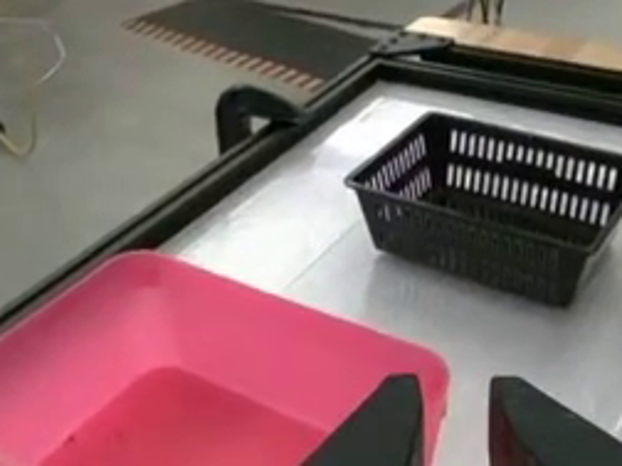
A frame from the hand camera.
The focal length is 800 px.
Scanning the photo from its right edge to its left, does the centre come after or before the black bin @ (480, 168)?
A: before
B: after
B: after
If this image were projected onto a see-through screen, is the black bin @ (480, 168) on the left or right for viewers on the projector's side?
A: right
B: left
A: right
